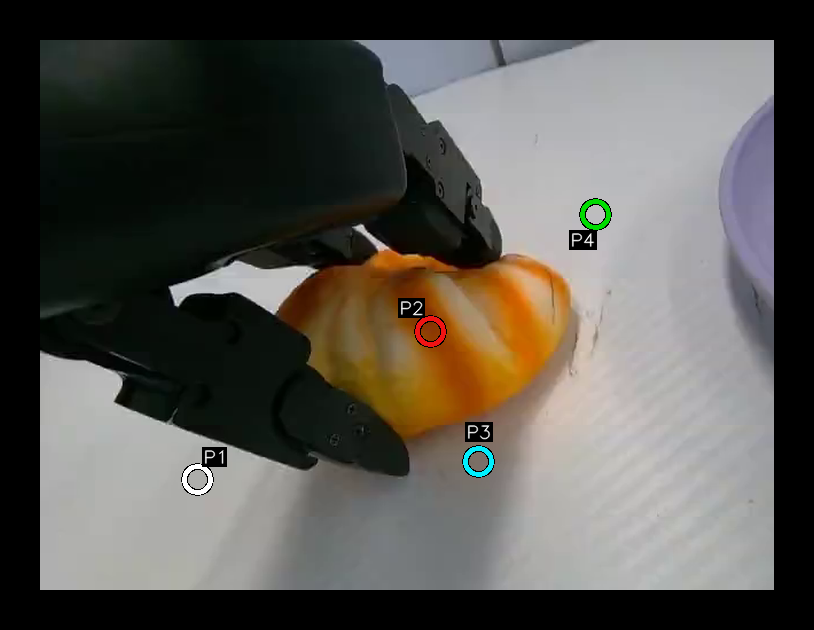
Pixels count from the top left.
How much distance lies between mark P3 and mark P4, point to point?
approx 111 mm
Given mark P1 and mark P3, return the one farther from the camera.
Mark P1 is farther.
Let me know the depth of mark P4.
Mark P4 sits about 182 mm away.
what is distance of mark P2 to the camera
It's about 127 mm away.
